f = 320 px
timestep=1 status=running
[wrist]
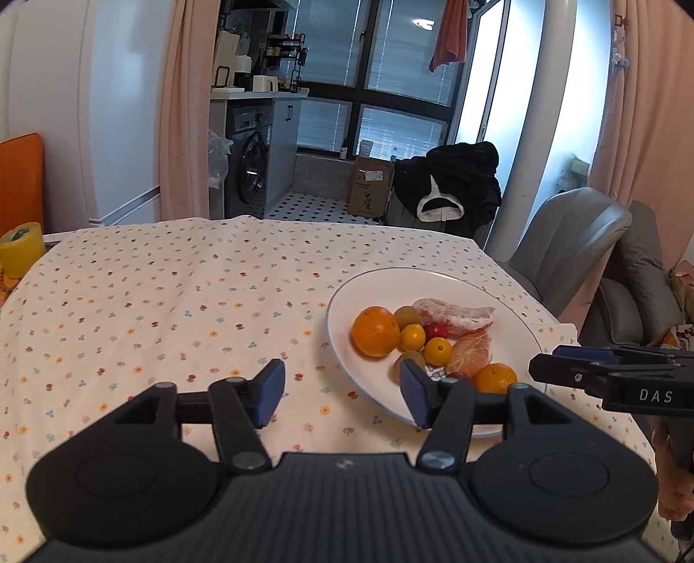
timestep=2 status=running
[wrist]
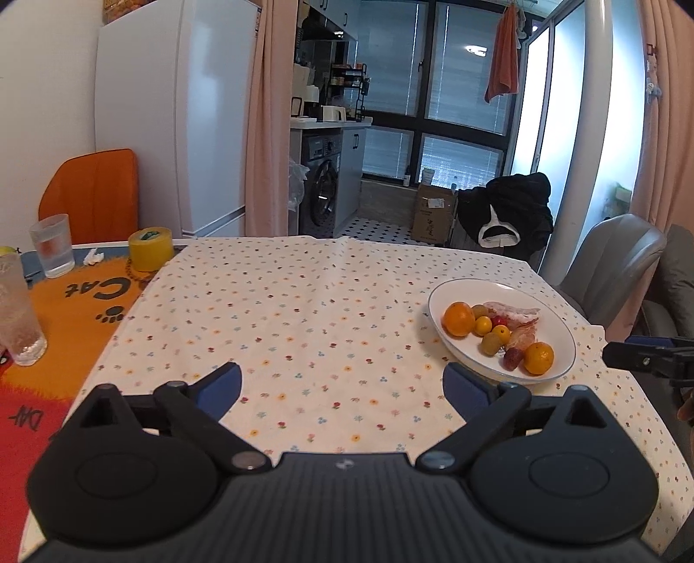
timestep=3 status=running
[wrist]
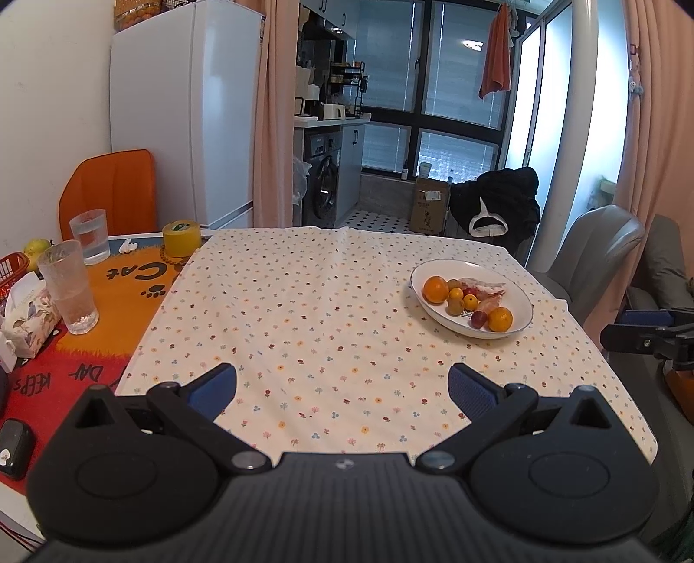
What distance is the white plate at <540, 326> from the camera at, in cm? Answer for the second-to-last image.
39.4 centimeters
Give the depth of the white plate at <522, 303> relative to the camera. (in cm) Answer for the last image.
47.3 centimeters
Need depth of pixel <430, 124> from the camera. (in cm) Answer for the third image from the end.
239.6 centimeters
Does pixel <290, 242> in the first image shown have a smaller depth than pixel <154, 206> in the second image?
Yes
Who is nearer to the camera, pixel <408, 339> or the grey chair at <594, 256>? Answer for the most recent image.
Pixel <408, 339>
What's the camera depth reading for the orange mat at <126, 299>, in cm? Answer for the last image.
44.6 centimeters
